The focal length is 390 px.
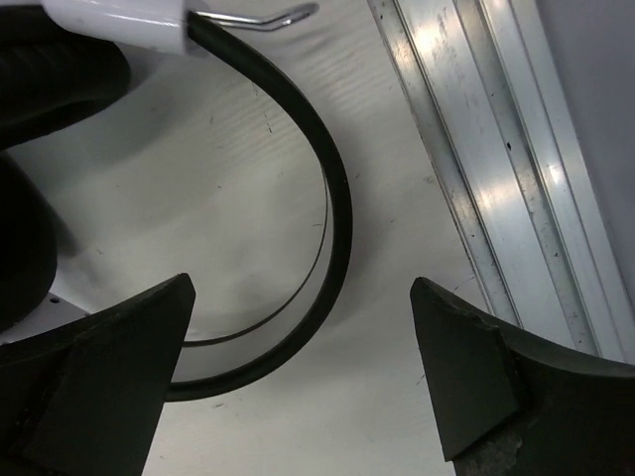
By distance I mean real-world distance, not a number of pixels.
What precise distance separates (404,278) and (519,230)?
5.3cm

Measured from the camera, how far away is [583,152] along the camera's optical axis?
0.513ft

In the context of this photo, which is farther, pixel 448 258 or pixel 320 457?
pixel 320 457

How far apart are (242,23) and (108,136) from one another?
7.6cm

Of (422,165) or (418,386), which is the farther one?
(418,386)

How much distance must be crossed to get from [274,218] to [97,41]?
0.291 ft

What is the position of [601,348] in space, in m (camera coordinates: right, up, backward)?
(0.137, -0.050, -0.185)

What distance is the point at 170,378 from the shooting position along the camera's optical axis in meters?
0.127

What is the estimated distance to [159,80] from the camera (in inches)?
6.25

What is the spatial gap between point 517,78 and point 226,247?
141 millimetres

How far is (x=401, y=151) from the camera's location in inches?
6.16

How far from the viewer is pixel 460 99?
154mm

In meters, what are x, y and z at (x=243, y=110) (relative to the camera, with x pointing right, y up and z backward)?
(-0.030, 0.055, -0.159)

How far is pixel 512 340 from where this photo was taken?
8.7 cm

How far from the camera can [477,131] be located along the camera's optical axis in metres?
0.157

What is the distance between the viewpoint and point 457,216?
16.4 cm

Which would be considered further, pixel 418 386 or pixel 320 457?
pixel 320 457

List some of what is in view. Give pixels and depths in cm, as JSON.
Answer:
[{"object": "curved headband", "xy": [337, 198], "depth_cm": 13.7}]
